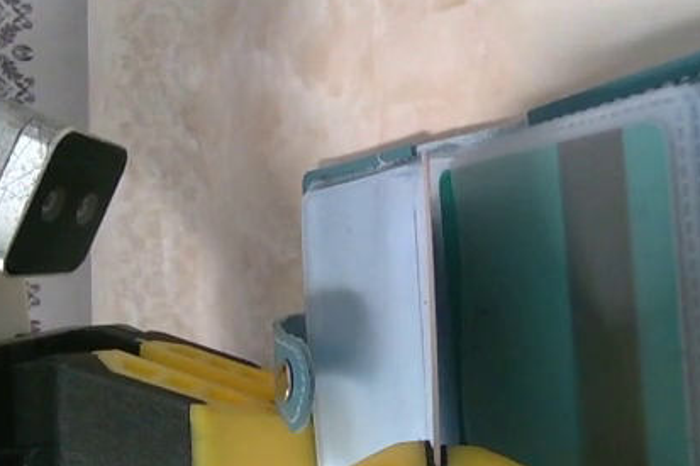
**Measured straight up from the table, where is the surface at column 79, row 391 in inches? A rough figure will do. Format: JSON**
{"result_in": 3}

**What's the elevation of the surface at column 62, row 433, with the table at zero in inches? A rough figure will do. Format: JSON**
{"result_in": 3}

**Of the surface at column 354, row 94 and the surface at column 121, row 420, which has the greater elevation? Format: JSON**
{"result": "surface at column 121, row 420"}

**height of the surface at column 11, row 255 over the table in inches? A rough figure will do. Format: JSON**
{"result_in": 3}

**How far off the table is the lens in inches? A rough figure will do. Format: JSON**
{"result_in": 3}

